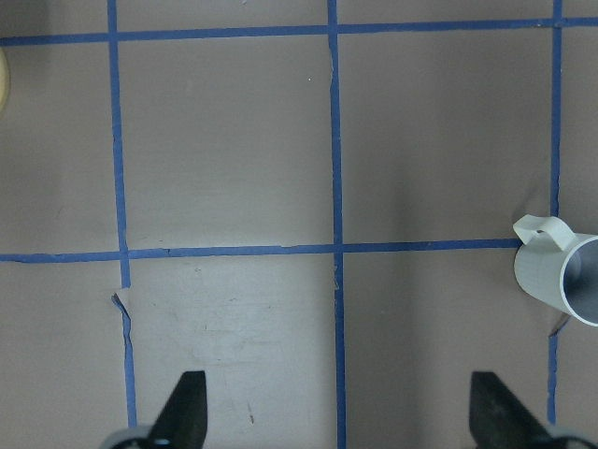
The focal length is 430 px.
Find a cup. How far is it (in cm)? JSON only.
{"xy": [561, 276], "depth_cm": 38.9}
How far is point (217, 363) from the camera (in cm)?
49.2
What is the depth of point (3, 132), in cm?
47.7
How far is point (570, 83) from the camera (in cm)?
47.0
